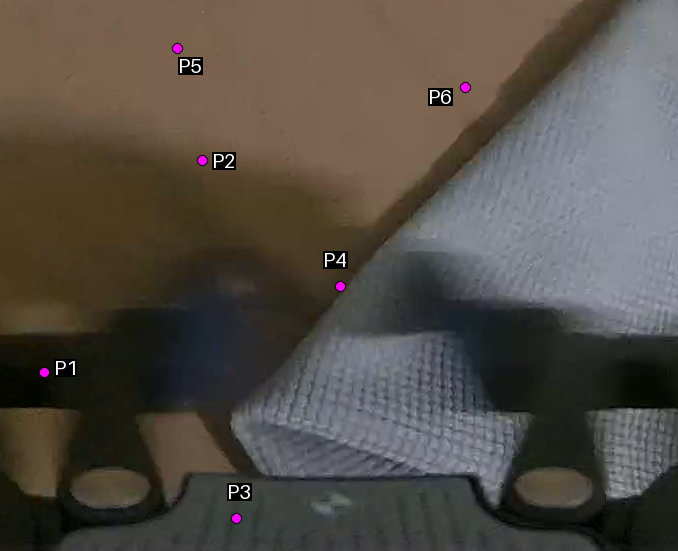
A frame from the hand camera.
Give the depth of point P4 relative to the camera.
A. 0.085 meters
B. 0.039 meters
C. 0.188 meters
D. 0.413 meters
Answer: C. 0.188 meters
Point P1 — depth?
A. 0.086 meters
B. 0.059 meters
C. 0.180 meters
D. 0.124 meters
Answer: A. 0.086 meters
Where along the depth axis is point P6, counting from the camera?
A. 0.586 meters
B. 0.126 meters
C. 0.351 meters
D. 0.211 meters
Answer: D. 0.211 meters
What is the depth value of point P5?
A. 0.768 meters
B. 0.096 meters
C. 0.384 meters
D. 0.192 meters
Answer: D. 0.192 meters
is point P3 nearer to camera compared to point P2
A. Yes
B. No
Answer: A. Yes
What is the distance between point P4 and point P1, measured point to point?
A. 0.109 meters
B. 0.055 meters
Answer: A. 0.109 meters
